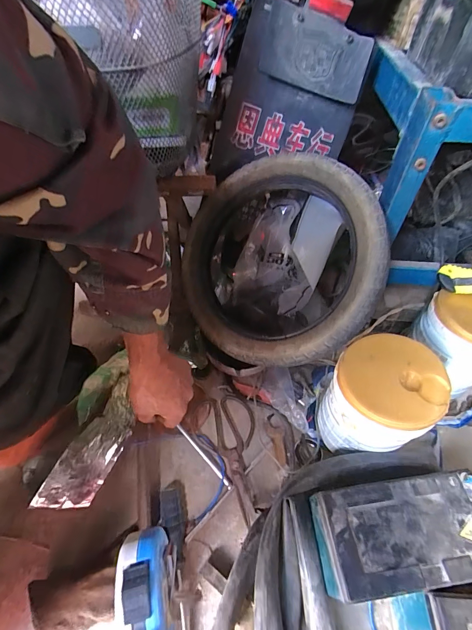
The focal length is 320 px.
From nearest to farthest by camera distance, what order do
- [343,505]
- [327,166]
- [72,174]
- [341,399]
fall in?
1. [72,174]
2. [343,505]
3. [341,399]
4. [327,166]

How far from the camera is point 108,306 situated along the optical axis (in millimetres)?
344

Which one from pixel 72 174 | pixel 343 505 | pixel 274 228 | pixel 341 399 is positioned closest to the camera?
pixel 72 174

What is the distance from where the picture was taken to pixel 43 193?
0.206 meters

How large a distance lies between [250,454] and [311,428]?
108mm

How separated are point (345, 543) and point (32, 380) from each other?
0.423m

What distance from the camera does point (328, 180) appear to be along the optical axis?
18.29 inches

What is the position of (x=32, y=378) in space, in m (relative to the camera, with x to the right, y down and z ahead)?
(-0.268, 0.084, 0.422)

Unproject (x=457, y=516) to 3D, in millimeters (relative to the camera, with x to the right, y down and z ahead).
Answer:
(242, 219, 349)

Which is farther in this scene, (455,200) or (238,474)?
(455,200)

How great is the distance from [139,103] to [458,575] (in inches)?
24.48

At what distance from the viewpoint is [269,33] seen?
44.5 centimetres

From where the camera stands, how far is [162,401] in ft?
1.379

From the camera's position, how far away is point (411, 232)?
62.8 centimetres

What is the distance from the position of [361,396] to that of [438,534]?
15.6 cm

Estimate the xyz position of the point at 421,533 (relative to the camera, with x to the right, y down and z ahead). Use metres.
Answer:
(0.197, 0.232, 0.340)

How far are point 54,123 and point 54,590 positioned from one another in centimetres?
49.6

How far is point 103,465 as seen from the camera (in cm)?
46.6

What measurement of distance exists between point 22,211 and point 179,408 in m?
0.309

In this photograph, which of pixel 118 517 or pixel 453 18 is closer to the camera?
pixel 453 18

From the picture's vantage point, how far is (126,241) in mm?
294

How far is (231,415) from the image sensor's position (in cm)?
54.4
